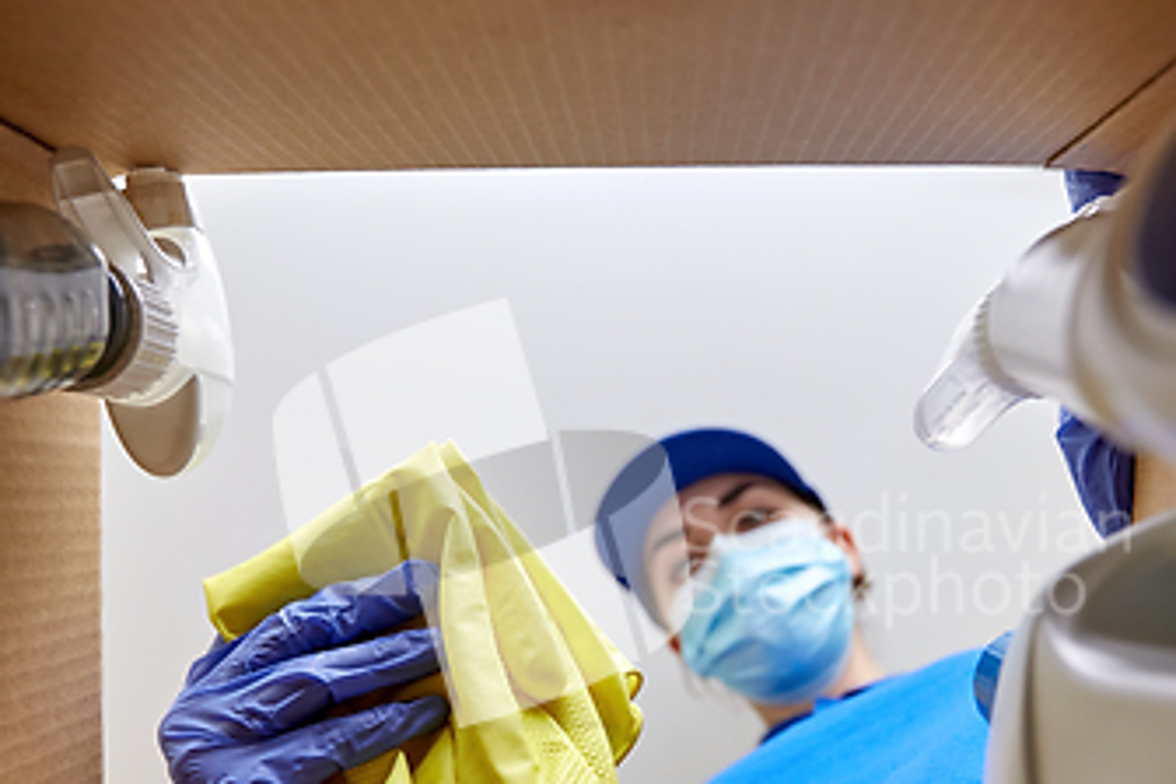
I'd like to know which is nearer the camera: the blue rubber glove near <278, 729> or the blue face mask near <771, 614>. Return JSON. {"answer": "blue rubber glove"}
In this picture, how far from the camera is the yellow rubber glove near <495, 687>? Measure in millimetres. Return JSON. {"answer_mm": 502}
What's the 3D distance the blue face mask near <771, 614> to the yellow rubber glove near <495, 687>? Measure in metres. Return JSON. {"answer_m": 0.448}
